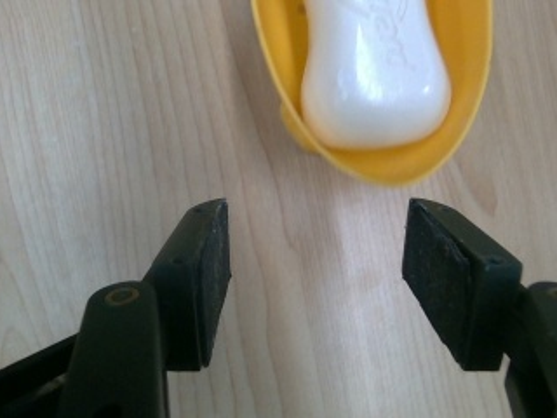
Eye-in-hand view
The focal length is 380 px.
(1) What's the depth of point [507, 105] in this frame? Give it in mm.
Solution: Roughly 172 mm.
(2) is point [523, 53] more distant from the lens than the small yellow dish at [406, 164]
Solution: Yes
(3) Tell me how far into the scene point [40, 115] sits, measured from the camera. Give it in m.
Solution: About 0.170 m from the camera.
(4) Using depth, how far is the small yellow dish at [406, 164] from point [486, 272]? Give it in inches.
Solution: That's roughly 2.5 in.
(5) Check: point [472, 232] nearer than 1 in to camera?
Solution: No
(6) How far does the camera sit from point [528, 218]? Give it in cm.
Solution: Somewhere near 17.1 cm.
